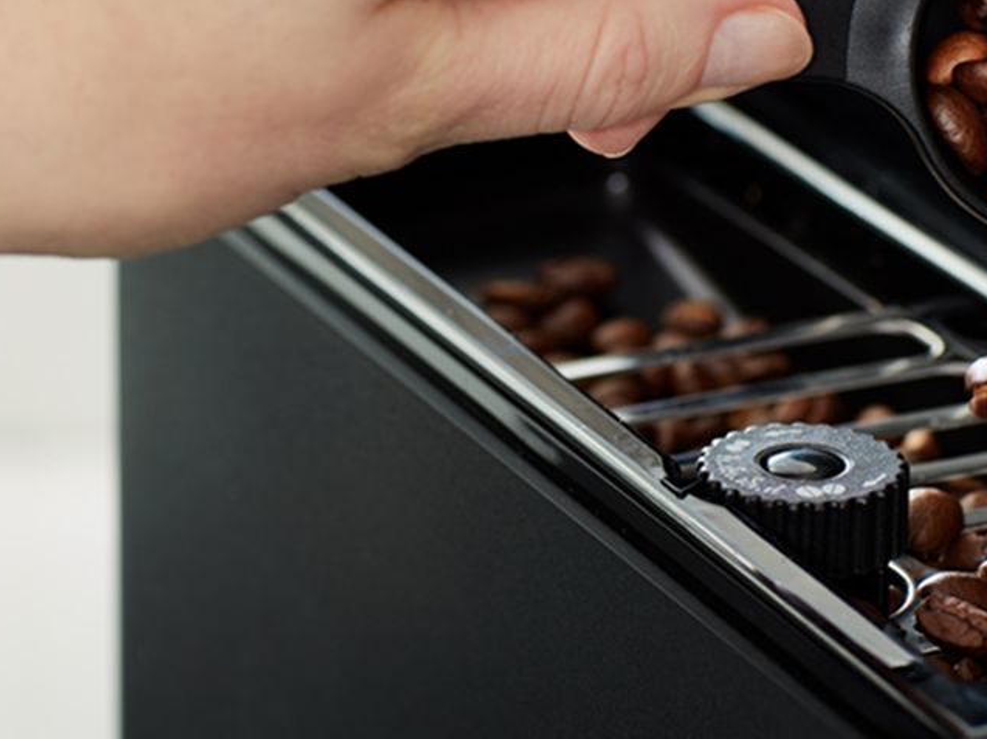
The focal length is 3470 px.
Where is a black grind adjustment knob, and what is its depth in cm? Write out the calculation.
Pixel: (815, 493)
Edges: (704, 448), (907, 533)
Apparent size = √((907 − 704)² + (533 − 448)²) = 220 px
True size ≈ 2.6 cm
Distance = focal length × true size / apparent size = 3470 × 2.6 / 220 = 41.0 cm
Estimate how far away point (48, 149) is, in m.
0.394
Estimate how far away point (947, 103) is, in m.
0.434
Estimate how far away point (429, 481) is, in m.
0.470
